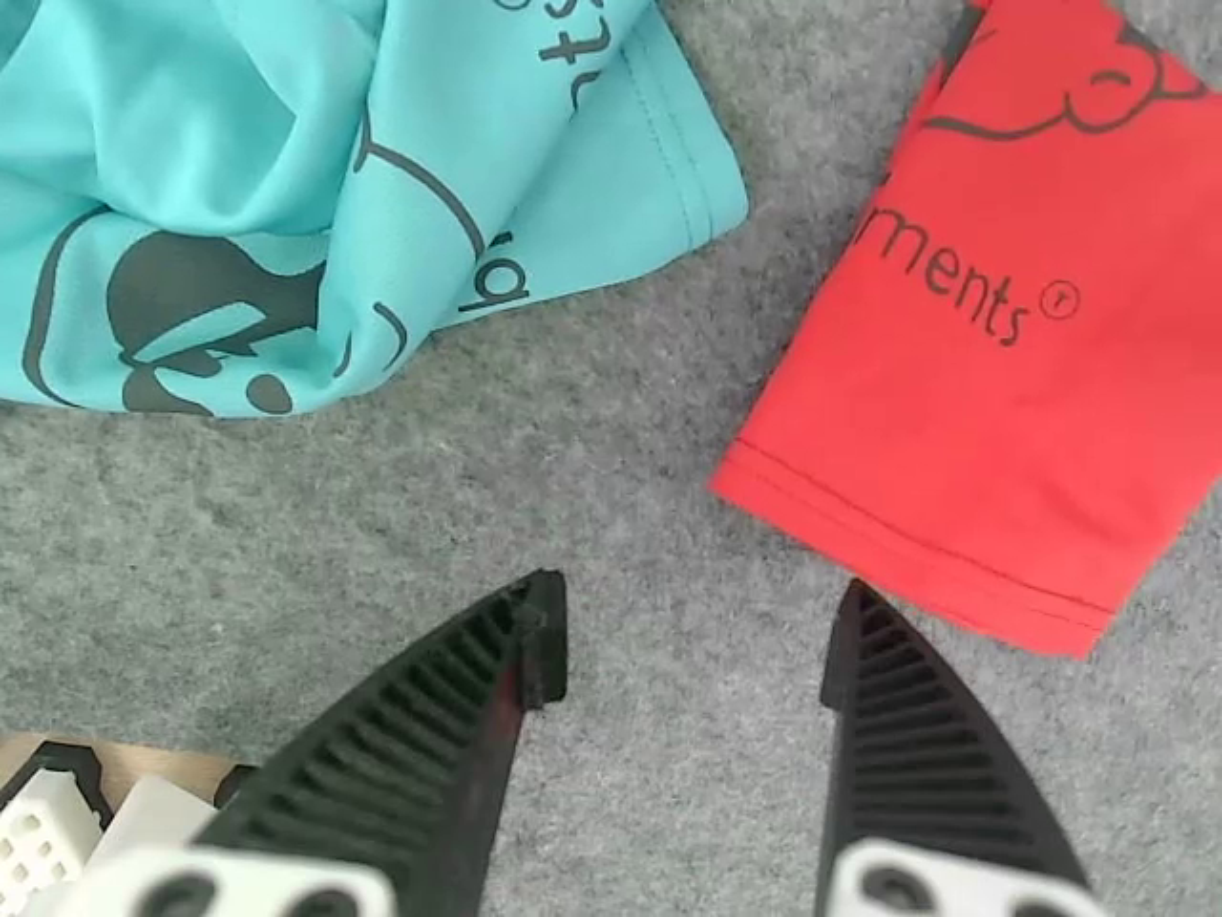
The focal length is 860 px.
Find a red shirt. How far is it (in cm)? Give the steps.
Location: (993, 365)
Edge pixels: (902, 596), (1187, 70)
Size in the image = √((1187 − 902)² + (596 − 70)²) = 598 px
Physical size ≈ 16.5 cm
Distance from the camera = focal length × physical size ÷ size in the image = 860 × 16.5 ÷ 598 = 23.7 cm
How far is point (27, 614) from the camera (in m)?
0.244
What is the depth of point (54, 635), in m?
0.247
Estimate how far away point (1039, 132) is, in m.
0.233
